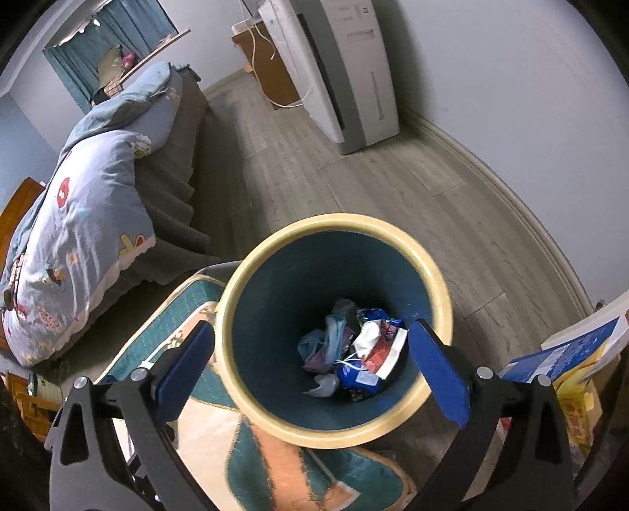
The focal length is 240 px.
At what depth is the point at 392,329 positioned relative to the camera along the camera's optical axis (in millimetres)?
380

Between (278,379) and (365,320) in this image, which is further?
(365,320)

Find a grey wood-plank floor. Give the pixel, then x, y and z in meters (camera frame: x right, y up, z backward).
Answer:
(377, 184), at (0.186, 0.205, -0.643)

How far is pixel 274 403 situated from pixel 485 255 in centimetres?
51.3

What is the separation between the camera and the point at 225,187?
0.886m

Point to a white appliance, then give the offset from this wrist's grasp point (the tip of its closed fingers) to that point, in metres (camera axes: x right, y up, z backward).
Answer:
[354,79], offset (0.117, 0.530, -0.399)

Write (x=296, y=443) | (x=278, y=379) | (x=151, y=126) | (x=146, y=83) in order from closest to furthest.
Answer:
1. (x=296, y=443)
2. (x=278, y=379)
3. (x=151, y=126)
4. (x=146, y=83)

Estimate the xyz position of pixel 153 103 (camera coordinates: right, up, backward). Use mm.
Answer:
(-550, 536, -578)

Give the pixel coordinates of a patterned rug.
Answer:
[298,467]

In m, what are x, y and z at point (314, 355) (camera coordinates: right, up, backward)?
(0.005, -0.173, -0.399)

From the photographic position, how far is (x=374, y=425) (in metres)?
0.168

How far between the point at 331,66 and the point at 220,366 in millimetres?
686

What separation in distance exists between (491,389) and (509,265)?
529mm

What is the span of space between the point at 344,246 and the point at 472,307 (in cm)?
32.6

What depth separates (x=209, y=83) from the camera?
2.073 meters

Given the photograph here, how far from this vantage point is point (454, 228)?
0.503m

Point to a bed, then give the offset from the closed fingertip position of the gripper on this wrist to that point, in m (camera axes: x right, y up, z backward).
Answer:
(172, 188), offset (-0.415, 0.241, -0.487)

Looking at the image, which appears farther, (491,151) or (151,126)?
(151,126)

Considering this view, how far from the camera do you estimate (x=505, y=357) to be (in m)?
0.332

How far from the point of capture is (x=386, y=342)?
0.364 m

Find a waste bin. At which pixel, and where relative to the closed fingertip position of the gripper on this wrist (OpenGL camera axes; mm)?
[440, 275], offset (125, 19, -83)

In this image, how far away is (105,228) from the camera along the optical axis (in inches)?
12.83
